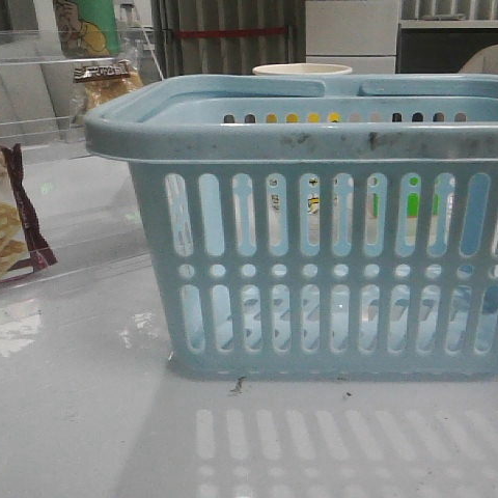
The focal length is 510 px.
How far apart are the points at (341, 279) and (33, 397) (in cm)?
22.3
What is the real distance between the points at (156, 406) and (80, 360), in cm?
8.5
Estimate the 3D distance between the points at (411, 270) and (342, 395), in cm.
10.1
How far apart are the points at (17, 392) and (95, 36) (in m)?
0.428
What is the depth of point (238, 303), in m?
0.326
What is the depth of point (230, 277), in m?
0.317
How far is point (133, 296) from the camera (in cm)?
46.8
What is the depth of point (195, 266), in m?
0.313
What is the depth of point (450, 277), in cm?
31.5
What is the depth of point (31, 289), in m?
0.478
